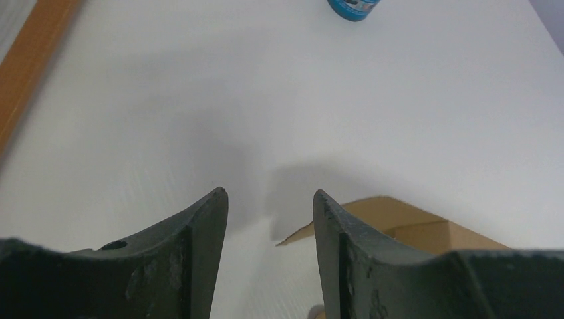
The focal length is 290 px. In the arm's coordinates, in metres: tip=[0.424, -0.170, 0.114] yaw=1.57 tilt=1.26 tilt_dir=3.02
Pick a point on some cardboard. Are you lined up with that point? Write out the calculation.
Cardboard: pixel (423, 230)
Where the gripper would land, going straight down: (233, 221)
Offset right in the picture ~ 0.174 m
Offset up in the picture ~ -0.004 m
Picture right, in the arm's axes = (cos(yaw), sin(yaw)) = (cos(1.57), sin(1.57)) = (0.001, 1.000)
Picture up, in the arm's axes = (-sin(yaw), cos(yaw)) = (-1.000, 0.001)
Move = offset right * picture right + offset up * picture up = 0.174 * (0.001, 1.000) + (-0.004) * (-1.000, 0.001) = (0.004, 0.174) m
New position = tip + move = (0.424, -0.170) + (0.004, 0.174) = (0.428, 0.004) m
Distance to move = sqrt(0.004**2 + 0.174**2) = 0.174 m
Lined up (within 0.02 m)? 0.174 >= 0.02, so no
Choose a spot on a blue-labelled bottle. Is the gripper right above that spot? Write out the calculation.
Blue-labelled bottle: pixel (353, 14)
Where the gripper would land, going straight down: (233, 221)
Offset right in the picture ~ 0.124 m
Offset up in the picture ~ 0.249 m
Picture right, in the arm's axes = (cos(yaw), sin(yaw)) = (cos(1.57), sin(1.57)) = (0.001, 1.000)
Picture up, in the arm's axes = (-sin(yaw), cos(yaw)) = (-1.000, 0.001)
Move = offset right * picture right + offset up * picture up = 0.124 * (0.001, 1.000) + 0.249 * (-1.000, 0.001) = (-0.249, 0.124) m
New position = tip + move = (0.424, -0.170) + (-0.249, 0.124) = (0.175, -0.046) m
Distance to move = sqrt((-0.249)**2 + 0.124**2) = 0.278 m
Lined up (within 0.02 m)? 0.278 >= 0.02, so no
